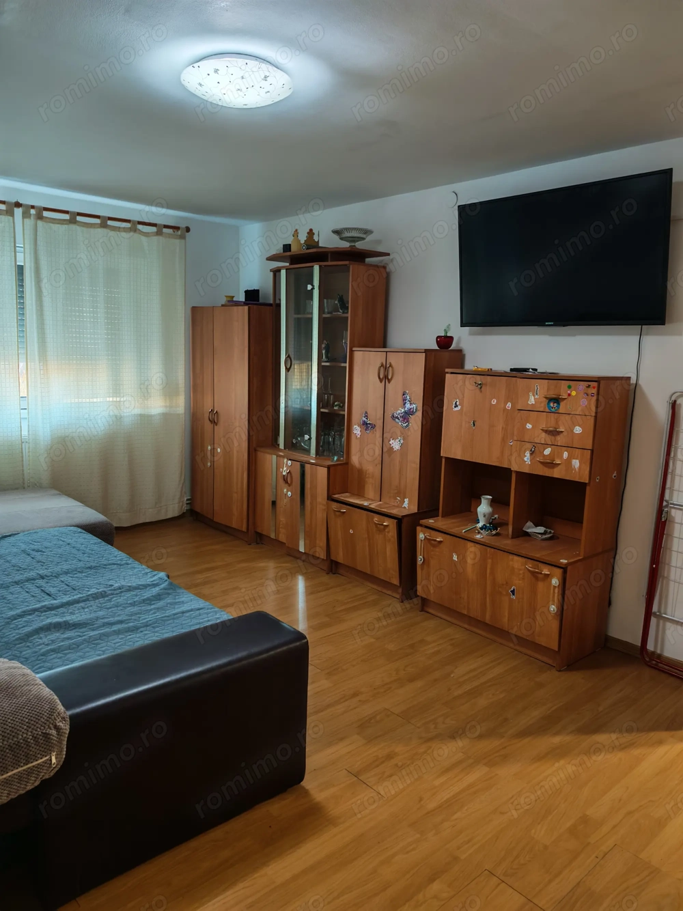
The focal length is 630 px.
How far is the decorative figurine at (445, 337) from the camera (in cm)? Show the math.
Endpoints: (447, 324), (447, 350)
Actual span ~ 15.3 cm
Apparent span = 350 - 324 = 26 px
Distance = focal length * actual span / apparent span = 630 * 15.3 / 26 = 370.7 cm
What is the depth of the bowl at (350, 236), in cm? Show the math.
Endpoints: (331, 232), (373, 233)
Actual span ~ 27.3 cm
Apparent span = sqrt((373 - 331)**2 + (233 - 232)**2) = 42 px
Distance = focal length * actual span / apparent span = 630 * 27.3 / 42 = 409.5 cm
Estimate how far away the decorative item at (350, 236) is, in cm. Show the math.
Endpoints: (331, 233), (373, 233)
Actual span ~ 27.5 cm
Apparent span = 373 - 331 = 42 px
Distance = focal length * actual span / apparent span = 630 * 27.5 / 42 = 412.5 cm
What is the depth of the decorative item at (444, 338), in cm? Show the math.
Endpoints: (447, 324), (447, 350)
Actual span ~ 15.3 cm
Apparent span = 350 - 324 = 26 px
Distance = focal length * actual span / apparent span = 630 * 15.3 / 26 = 370.7 cm
